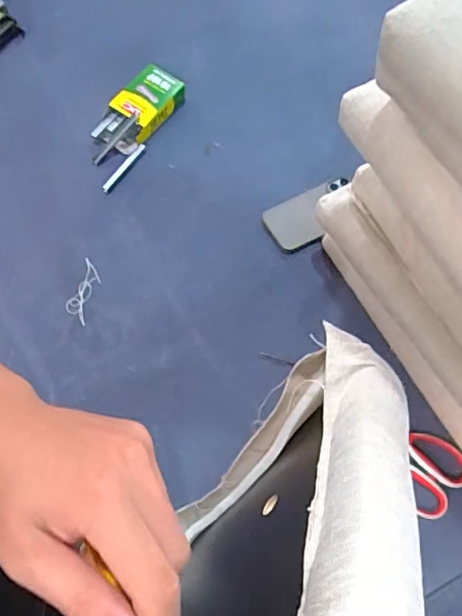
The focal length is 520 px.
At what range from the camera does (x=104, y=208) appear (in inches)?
32.54

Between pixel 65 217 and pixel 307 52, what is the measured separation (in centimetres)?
56.6

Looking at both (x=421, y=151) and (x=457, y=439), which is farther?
(x=457, y=439)

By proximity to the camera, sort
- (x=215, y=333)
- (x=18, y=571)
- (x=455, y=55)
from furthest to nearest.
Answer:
1. (x=215, y=333)
2. (x=455, y=55)
3. (x=18, y=571)

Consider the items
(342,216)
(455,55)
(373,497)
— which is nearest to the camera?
(373,497)

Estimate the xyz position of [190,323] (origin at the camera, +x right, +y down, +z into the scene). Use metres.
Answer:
(-0.061, 0.024, 0.765)

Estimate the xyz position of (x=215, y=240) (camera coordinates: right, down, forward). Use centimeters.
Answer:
(-2.7, -10.3, 82.0)

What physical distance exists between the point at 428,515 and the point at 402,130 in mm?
472

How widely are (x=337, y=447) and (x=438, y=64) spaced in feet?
0.928

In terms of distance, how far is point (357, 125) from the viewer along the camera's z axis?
0.564m

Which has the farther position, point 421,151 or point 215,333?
point 215,333

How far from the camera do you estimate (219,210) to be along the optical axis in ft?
2.756

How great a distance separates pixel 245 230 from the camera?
82.9 cm

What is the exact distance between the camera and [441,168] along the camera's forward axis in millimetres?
487

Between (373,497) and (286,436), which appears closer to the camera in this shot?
(373,497)

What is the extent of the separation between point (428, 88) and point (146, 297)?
0.471m

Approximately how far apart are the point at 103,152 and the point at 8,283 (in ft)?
0.881

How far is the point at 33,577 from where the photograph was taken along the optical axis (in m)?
0.223

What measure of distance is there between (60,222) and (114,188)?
0.335 feet

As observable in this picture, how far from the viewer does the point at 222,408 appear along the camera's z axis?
69.3 cm

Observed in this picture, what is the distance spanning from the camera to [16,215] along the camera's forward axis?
834 mm

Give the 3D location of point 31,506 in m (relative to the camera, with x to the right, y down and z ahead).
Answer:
(-0.090, 0.089, 0.225)

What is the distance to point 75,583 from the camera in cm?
22.2
